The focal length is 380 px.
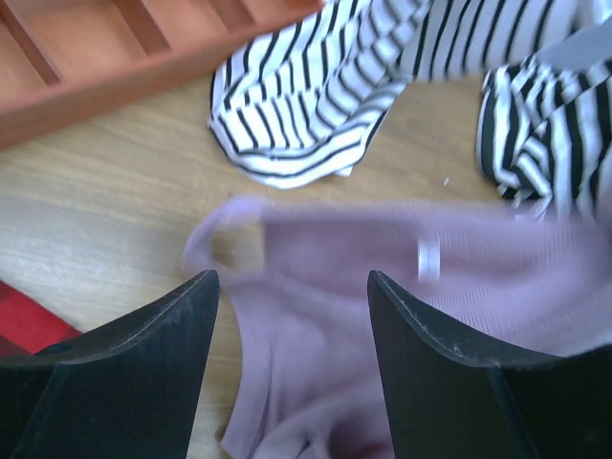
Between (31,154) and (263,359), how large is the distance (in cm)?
23.1

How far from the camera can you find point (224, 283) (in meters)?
0.307

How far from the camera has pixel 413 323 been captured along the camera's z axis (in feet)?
0.300

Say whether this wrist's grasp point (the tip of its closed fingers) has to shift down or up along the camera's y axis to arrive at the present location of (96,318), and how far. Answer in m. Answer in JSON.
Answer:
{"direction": "down", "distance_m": 0.042}

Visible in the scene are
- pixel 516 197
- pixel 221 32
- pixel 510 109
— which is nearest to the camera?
pixel 221 32

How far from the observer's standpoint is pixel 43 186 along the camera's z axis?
26.9 cm

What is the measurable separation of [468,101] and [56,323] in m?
0.545

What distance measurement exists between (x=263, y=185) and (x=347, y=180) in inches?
3.82

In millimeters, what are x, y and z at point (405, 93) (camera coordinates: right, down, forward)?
(123, -178, 471)

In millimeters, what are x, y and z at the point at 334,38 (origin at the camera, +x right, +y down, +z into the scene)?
(23, -178, 339)

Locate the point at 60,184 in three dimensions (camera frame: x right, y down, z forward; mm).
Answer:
(-183, -37, 274)

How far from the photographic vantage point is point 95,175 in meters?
0.286

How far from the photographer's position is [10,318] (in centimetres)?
22.7

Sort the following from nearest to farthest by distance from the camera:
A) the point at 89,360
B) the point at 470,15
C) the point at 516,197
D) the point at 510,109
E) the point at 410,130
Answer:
1. the point at 89,360
2. the point at 470,15
3. the point at 410,130
4. the point at 516,197
5. the point at 510,109

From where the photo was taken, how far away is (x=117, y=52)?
0.308m

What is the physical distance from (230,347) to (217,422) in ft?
0.185

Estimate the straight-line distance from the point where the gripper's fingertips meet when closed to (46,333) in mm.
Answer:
188

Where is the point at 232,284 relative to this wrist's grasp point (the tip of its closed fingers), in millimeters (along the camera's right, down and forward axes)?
(-56, 23, 160)

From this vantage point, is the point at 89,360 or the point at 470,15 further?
the point at 470,15

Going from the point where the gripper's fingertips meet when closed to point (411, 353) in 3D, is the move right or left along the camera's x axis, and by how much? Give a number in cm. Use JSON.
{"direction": "right", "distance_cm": 3.1}

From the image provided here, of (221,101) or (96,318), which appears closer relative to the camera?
(96,318)

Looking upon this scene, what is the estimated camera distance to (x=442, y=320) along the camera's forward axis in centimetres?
9.3

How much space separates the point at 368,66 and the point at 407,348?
0.280 metres

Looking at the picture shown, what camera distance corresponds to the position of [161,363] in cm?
9.3

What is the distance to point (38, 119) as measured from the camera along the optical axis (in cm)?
25.3

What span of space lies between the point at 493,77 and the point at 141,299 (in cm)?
56.8

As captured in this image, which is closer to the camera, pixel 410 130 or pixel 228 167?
pixel 228 167
